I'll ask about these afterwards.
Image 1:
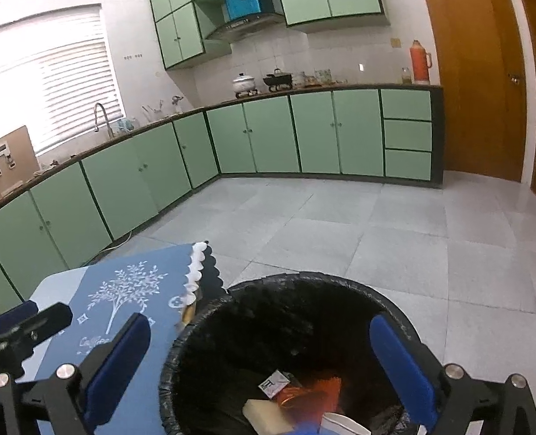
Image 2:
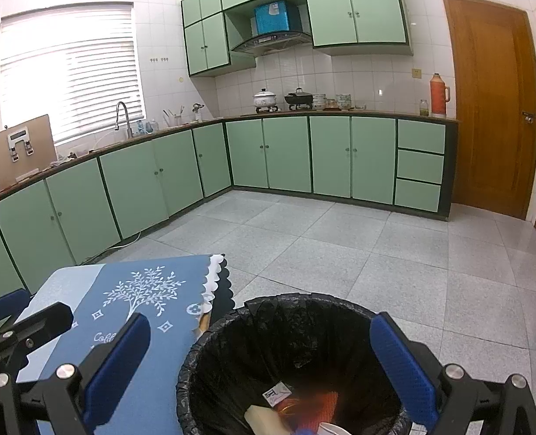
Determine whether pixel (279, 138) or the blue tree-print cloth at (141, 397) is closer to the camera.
The blue tree-print cloth at (141, 397).
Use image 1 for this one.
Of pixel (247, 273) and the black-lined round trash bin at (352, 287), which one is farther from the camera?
Pixel (247, 273).
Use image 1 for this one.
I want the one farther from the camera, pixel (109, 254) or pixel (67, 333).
Pixel (109, 254).
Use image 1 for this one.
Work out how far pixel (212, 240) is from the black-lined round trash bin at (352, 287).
1.36 m.
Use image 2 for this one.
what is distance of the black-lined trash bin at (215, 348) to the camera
0.38 m.
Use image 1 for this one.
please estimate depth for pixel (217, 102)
2.92 m.
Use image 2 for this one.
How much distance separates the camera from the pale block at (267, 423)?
0.38 m.
